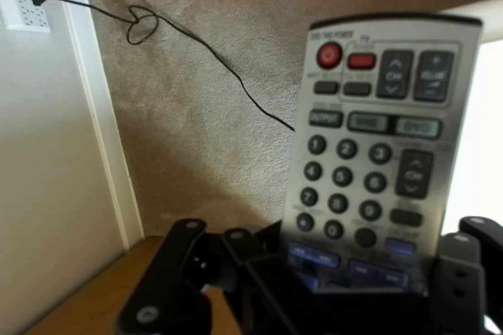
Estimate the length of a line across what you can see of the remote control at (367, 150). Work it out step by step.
Real size ≈ 5.0 cm
Edges: (293, 138), (453, 164)
Apparent size = √((453 − 293)² + (164 − 138)²) = 162 px
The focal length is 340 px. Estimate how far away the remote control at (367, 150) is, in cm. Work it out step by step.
Distance from the camera = focal length × real size ÷ apparent size = 340 × 5.0 ÷ 162 = 10.5 cm
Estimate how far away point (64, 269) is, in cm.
98.8
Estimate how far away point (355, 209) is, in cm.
11.1
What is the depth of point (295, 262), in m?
0.099
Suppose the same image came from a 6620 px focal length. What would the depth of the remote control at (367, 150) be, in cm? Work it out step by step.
Distance from the camera = focal length × real size ÷ apparent size = 6620 × 5.0 ÷ 162 = 204.3 cm
